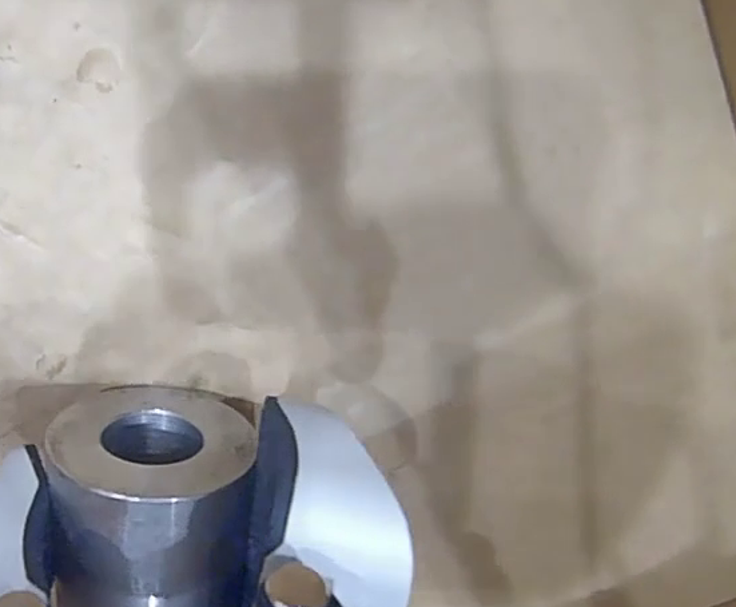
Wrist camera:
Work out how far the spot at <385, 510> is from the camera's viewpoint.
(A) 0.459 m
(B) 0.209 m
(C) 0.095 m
(C)

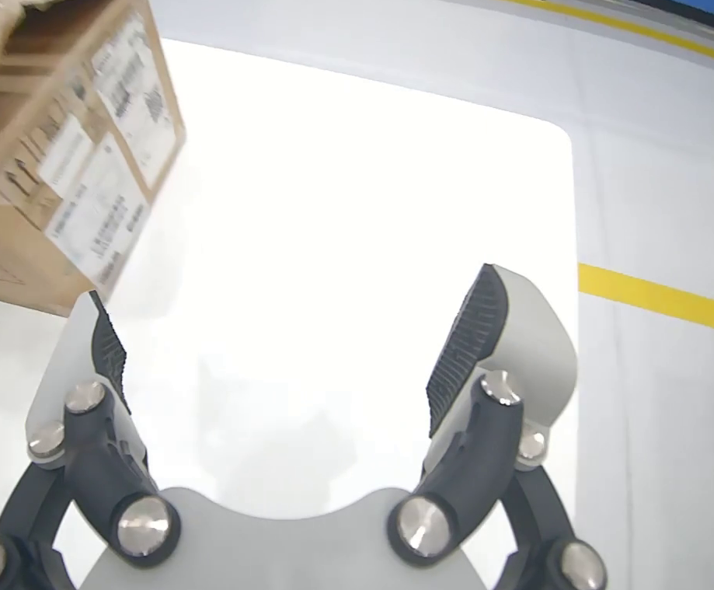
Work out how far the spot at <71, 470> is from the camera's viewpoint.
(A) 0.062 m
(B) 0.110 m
(A)

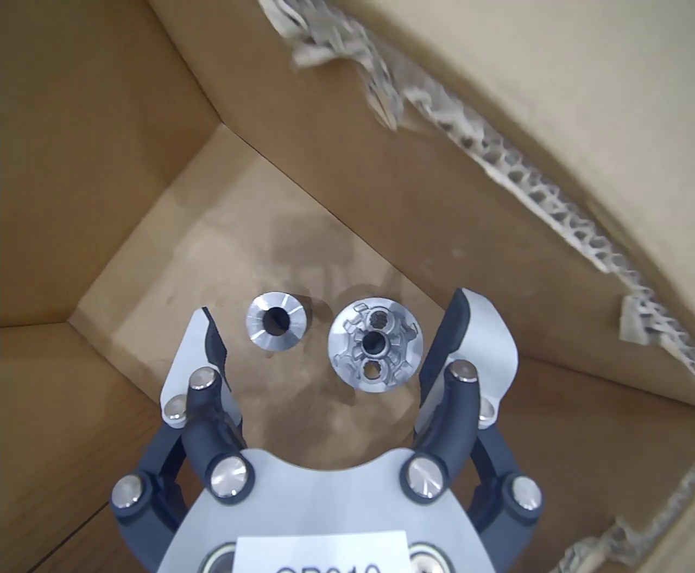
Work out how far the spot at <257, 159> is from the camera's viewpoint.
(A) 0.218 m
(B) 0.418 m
(A)

